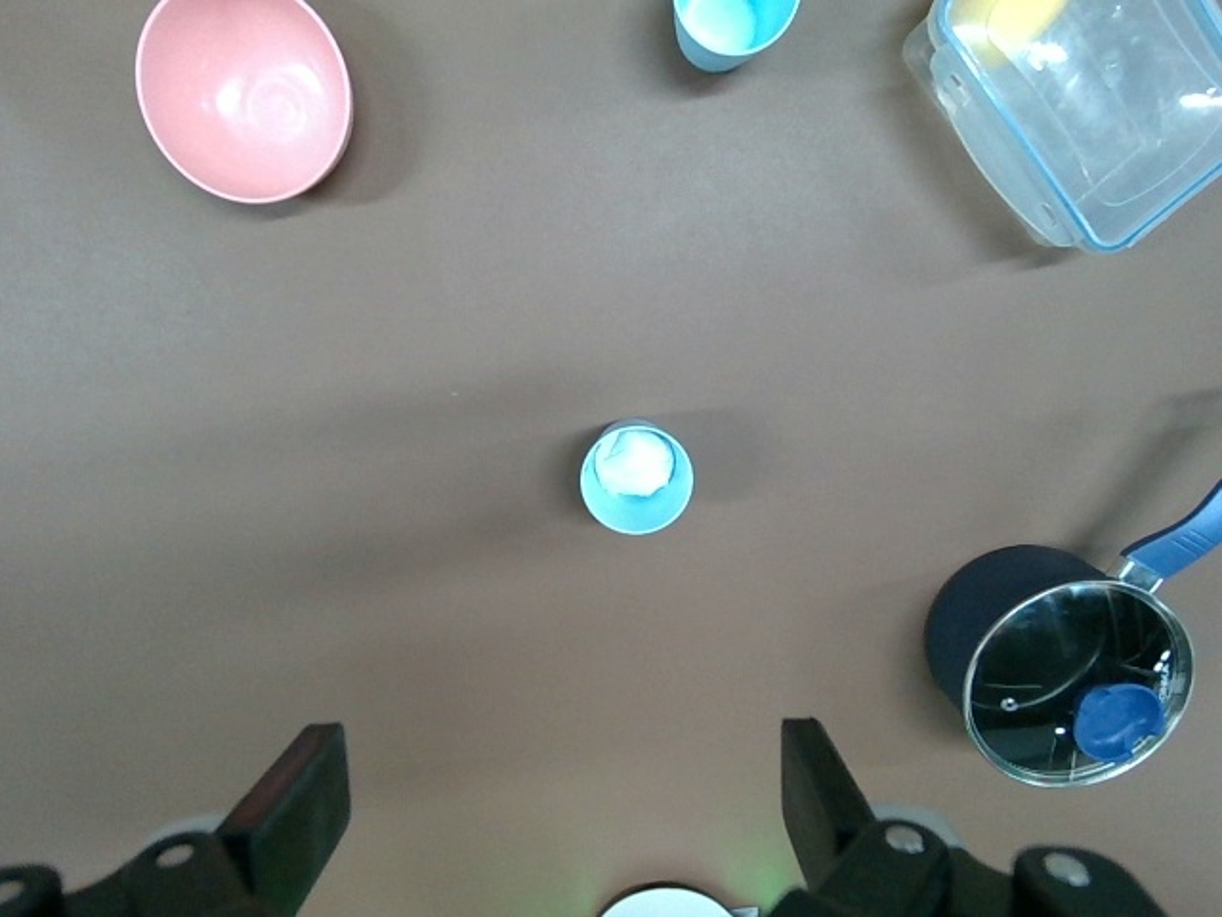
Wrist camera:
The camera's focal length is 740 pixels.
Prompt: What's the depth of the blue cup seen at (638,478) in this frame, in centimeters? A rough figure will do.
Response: 56 centimeters

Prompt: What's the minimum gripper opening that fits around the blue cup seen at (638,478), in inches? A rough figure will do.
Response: 3 inches

